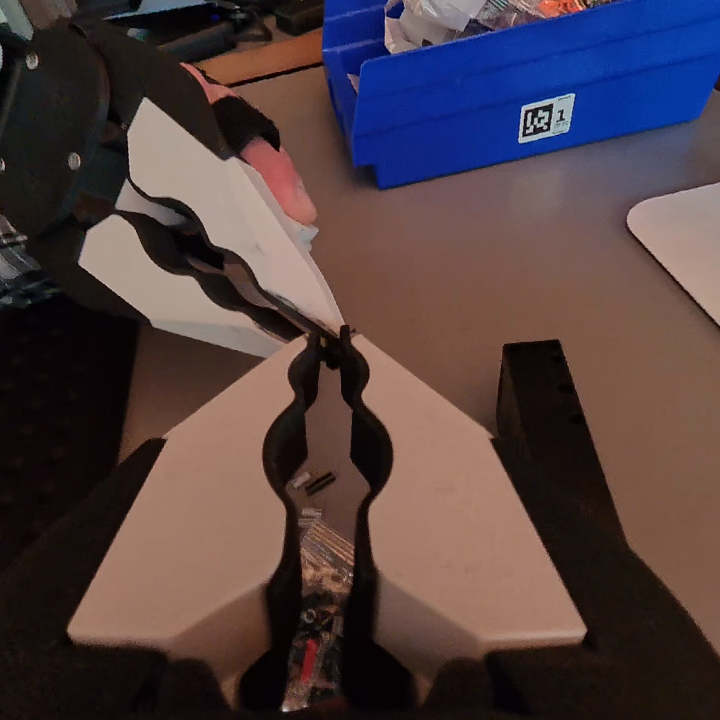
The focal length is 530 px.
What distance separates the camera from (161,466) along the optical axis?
8.5 centimetres

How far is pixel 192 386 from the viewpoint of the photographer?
329 millimetres

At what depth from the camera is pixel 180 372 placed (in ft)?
1.11

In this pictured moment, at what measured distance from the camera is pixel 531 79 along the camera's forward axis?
0.40m

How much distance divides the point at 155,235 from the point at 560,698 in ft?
0.58

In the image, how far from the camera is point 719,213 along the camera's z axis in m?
0.37

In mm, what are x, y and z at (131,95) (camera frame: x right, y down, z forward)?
(-77, -88, 178)

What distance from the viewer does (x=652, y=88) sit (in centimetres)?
42.9

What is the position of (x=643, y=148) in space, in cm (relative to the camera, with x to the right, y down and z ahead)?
(22.0, -16.5, 44.3)

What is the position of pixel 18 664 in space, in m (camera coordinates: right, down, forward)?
(-0.039, 0.035, 0.056)

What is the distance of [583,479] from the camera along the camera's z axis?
0.20 m

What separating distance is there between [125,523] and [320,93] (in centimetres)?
62.7

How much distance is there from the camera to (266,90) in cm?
64.1

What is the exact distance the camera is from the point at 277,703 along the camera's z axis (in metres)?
0.20
